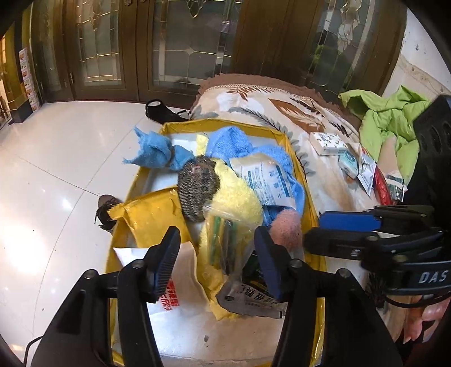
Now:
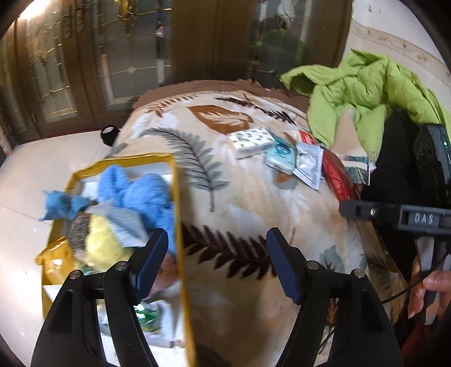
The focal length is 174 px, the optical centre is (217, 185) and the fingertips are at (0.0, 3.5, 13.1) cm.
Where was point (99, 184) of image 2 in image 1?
[216, 140]
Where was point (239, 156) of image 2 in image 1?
[321, 153]
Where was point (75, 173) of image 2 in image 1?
[169, 124]
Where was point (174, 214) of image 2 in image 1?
[300, 184]
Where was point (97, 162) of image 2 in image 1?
[201, 120]
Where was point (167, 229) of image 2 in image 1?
[295, 196]
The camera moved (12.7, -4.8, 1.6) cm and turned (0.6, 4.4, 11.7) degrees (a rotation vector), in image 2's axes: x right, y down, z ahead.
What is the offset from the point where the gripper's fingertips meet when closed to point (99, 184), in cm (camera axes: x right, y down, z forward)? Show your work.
Match in image 1: (216, 140)
Lens distortion: too large to triangulate
Estimated depth: about 19.3 cm
Right of the camera: about -15.6 cm
Down from the camera: about -0.1 cm
Offset = (right, down, depth) - fingertips = (-15.6, -0.1, 19.3) - (0.0, 3.5, 13.1) = (-15.6, -3.6, 6.2) cm
Would closing now pinch that exact spot? no
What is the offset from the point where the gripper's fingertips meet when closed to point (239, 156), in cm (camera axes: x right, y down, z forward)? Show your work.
Match in image 1: (321, 153)
Lens distortion: too large to triangulate
Estimated depth: about 29.2 cm
Right of the camera: about 3.9 cm
Down from the camera: about -4.9 cm
Offset = (right, down, depth) - fingertips = (3.9, -4.9, 29.2) - (0.0, 3.5, 13.1) = (3.9, -8.4, 16.1) cm
Would closing now pinch that exact spot? no
